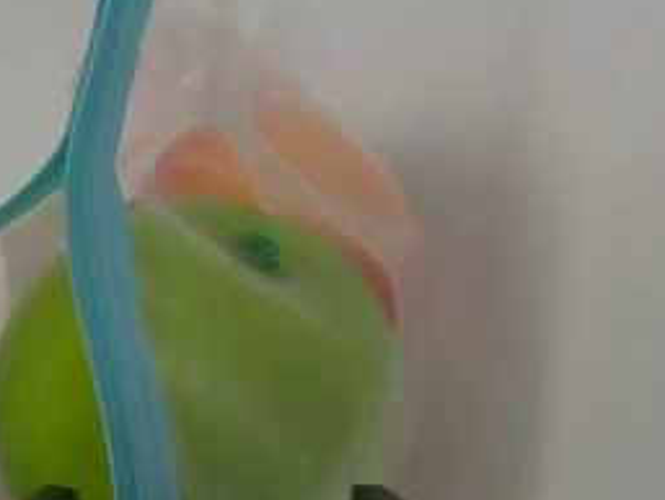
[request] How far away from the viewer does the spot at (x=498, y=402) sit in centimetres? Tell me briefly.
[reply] I'd estimate 29.3 centimetres.
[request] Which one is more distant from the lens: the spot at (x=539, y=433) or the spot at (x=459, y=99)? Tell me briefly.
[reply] It would be the spot at (x=459, y=99).
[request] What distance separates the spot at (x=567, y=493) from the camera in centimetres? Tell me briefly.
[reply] Roughly 27.8 centimetres.
